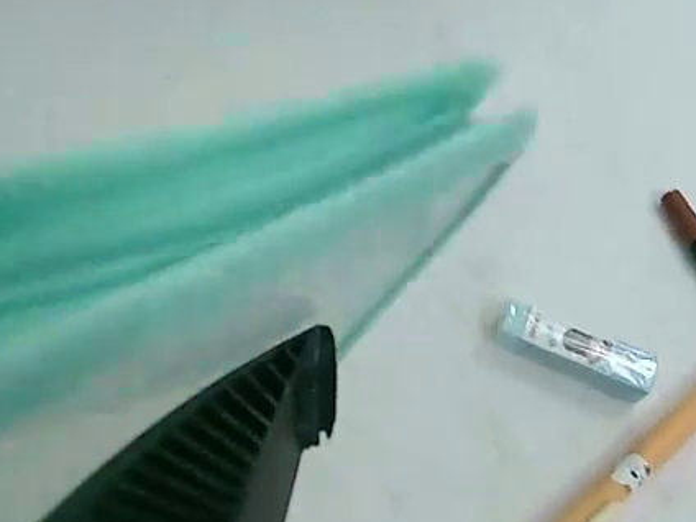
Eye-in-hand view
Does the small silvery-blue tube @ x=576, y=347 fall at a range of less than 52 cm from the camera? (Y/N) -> Y
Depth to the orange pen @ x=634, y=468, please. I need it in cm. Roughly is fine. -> ~26 cm
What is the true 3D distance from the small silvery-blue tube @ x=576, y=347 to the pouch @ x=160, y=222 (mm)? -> ~171 mm
